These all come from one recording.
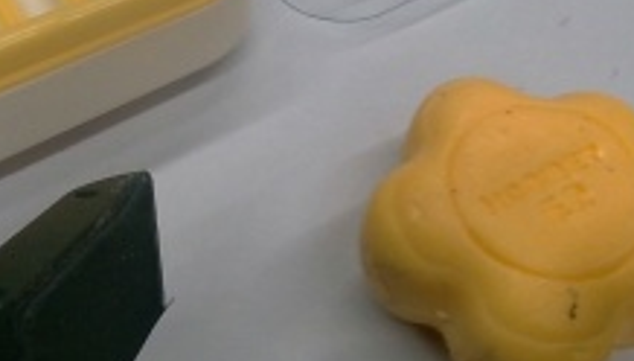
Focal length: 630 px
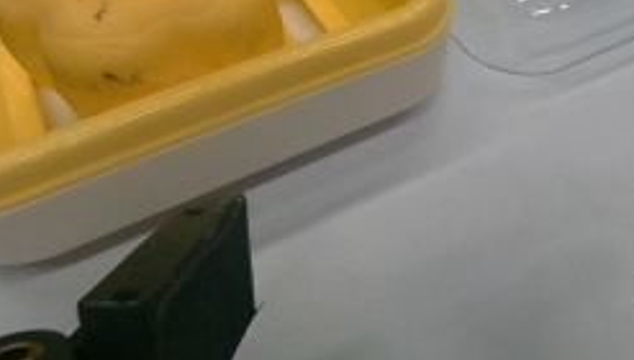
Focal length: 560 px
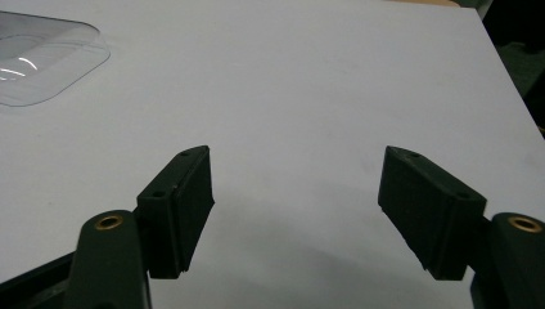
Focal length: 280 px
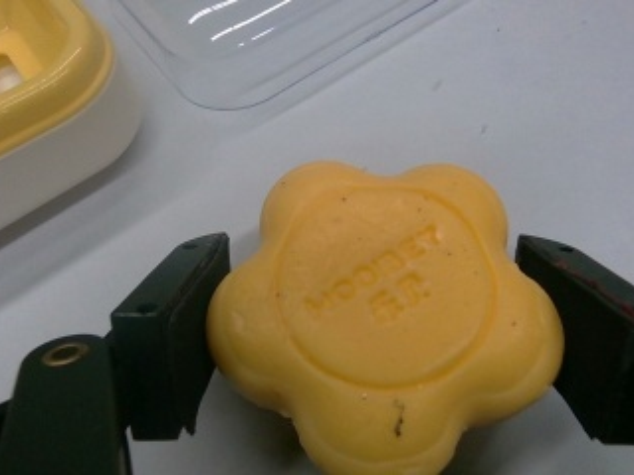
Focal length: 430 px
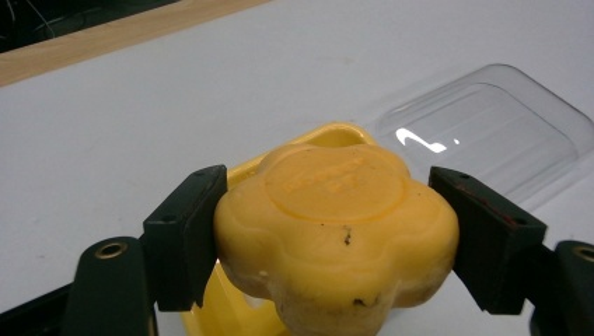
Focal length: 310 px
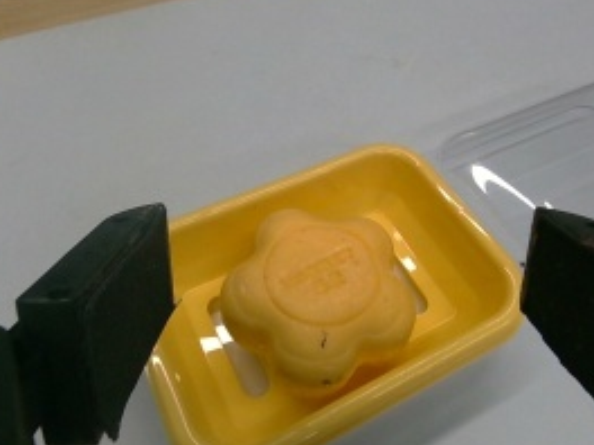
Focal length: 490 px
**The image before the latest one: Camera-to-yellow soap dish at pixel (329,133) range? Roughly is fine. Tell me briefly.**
It's roughly 18 centimetres from the lens.

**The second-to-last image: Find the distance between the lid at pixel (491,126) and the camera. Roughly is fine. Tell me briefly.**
23 centimetres or so.

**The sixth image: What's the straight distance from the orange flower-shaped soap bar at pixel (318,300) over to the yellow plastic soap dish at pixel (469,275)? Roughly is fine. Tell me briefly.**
~7 centimetres

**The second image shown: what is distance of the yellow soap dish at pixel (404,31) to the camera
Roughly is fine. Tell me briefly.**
I'd say 13 centimetres.

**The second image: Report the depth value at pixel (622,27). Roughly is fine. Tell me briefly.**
I'd estimate 17 centimetres.

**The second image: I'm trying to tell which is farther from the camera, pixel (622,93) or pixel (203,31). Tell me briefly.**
Looks like pixel (622,93).

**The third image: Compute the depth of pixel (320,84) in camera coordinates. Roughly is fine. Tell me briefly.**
Somewhere near 21 centimetres.

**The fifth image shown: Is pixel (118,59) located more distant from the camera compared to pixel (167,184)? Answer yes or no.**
Yes

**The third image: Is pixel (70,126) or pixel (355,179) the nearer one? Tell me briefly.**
Going with pixel (355,179).

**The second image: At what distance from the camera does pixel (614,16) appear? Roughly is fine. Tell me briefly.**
I'd say 17 centimetres.

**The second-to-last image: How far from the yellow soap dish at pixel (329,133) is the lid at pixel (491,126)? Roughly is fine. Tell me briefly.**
It comes to 13 centimetres.

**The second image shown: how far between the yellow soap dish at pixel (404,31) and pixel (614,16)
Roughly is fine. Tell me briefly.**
Around 9 centimetres.

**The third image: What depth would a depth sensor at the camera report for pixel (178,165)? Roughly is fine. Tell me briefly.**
It's roughly 8 centimetres from the lens.

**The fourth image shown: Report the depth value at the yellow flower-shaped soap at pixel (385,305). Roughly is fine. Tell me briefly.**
Around 6 centimetres.

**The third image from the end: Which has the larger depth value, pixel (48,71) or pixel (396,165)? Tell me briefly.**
That would be pixel (396,165).

